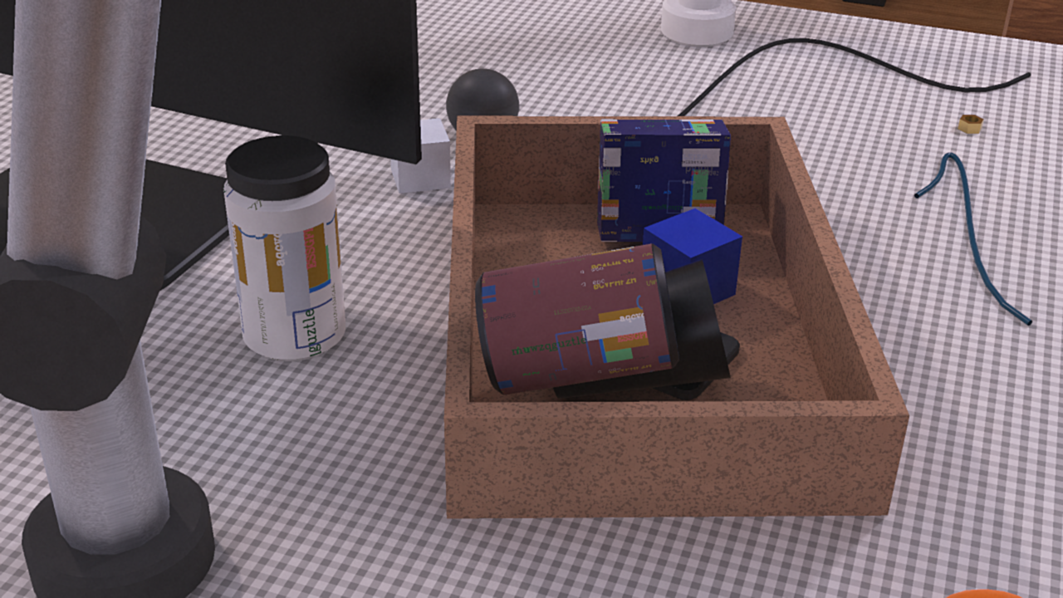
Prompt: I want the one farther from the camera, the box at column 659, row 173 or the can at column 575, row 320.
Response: box

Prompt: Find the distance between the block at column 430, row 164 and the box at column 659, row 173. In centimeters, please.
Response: 20.2

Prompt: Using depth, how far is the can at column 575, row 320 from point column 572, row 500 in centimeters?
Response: 10.7

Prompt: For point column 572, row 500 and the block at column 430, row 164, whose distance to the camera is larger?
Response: block at column 430, row 164

